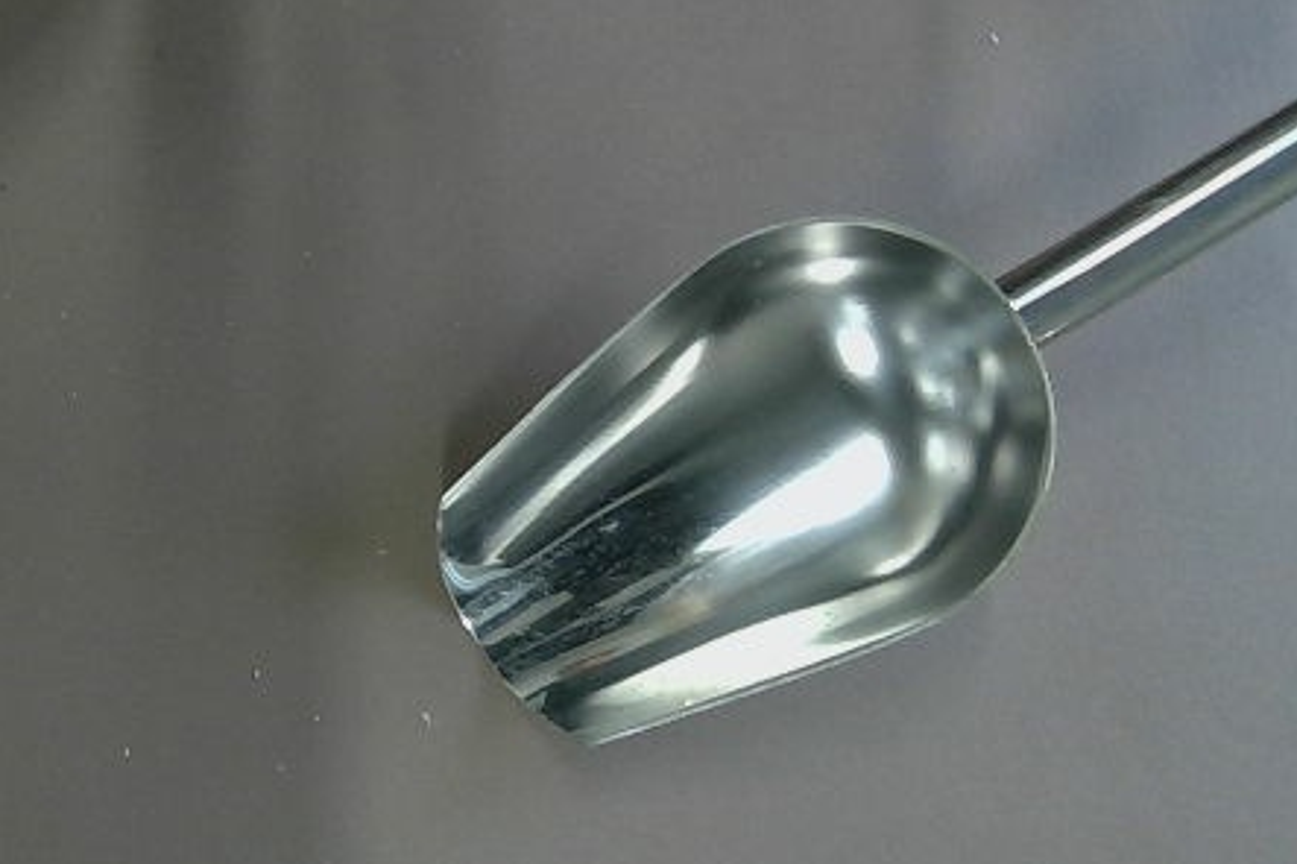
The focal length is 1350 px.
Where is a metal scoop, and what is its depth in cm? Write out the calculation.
Location: (803, 449)
Endpoints: (828, 220), (1039, 497)
Span in the image = √((1039 - 828)² + (497 - 220)²) = 348 px
Physical span ≈ 7.9 cm
Depth = focal length × physical span / span in the image = 1350 × 7.9 / 348 = 30.6 cm
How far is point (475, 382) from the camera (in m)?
0.34
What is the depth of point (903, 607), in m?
0.31
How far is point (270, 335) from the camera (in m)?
0.34
